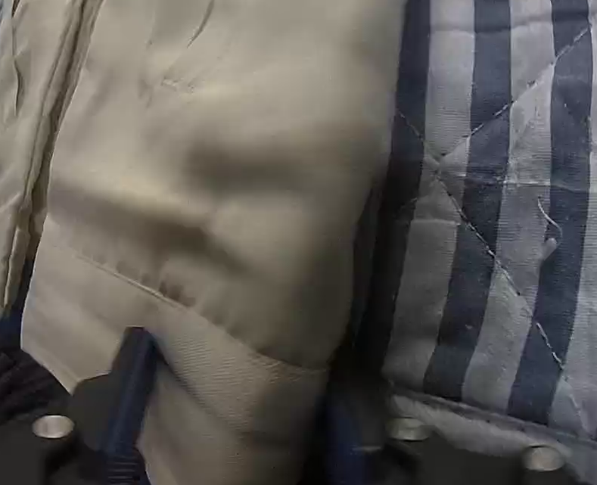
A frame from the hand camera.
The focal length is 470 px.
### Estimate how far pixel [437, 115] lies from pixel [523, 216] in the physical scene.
That's roughly 3.3 cm.

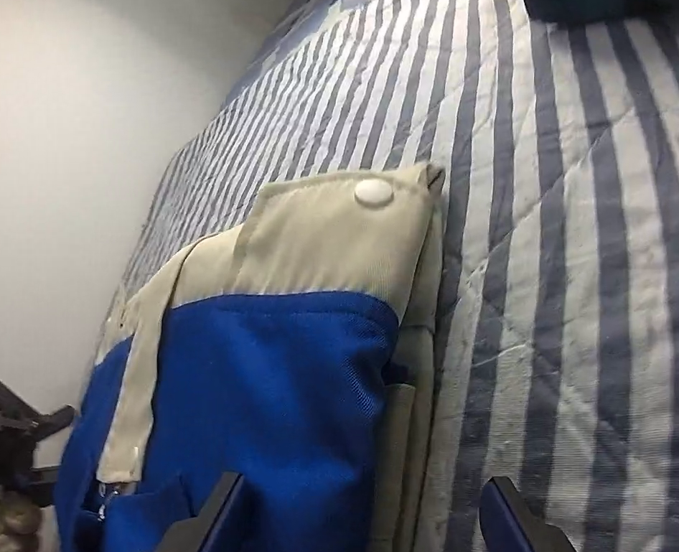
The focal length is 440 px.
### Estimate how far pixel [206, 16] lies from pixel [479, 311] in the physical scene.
That's roughly 88.2 cm.

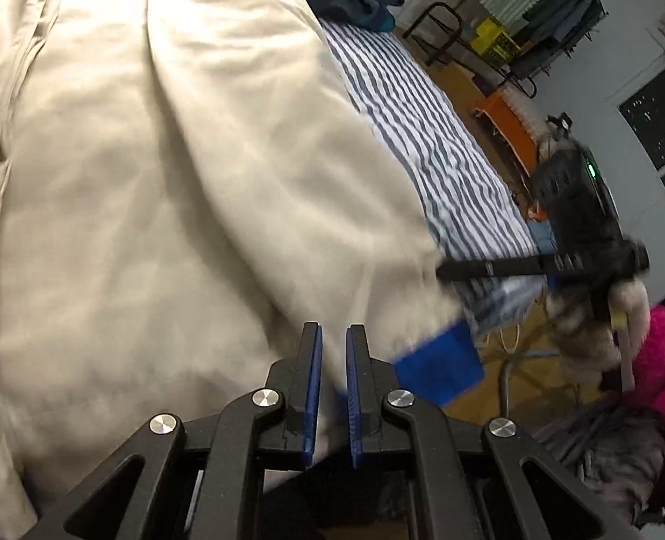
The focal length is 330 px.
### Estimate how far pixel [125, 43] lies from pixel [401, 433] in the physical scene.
That's roughly 36.1 cm.

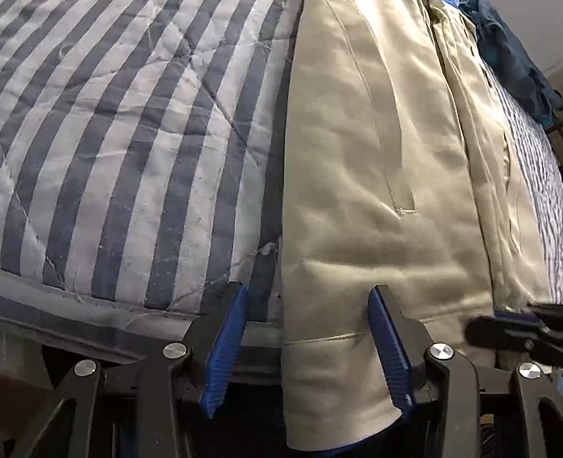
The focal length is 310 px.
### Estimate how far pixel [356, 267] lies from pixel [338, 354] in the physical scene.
That's roughly 3.7 cm.

